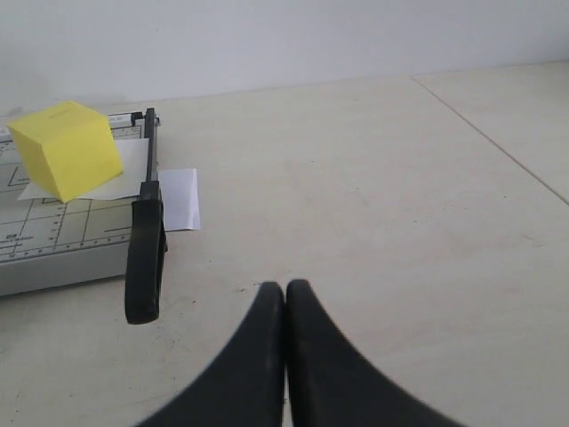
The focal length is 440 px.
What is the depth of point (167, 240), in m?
0.40
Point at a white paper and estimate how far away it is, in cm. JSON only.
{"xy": [133, 150], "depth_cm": 45.8}
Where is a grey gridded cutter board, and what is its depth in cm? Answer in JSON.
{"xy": [56, 244], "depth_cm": 34.6}
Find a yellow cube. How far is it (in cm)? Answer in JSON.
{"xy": [64, 141], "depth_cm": 37.0}
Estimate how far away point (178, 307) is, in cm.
33.8
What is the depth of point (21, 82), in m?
0.60
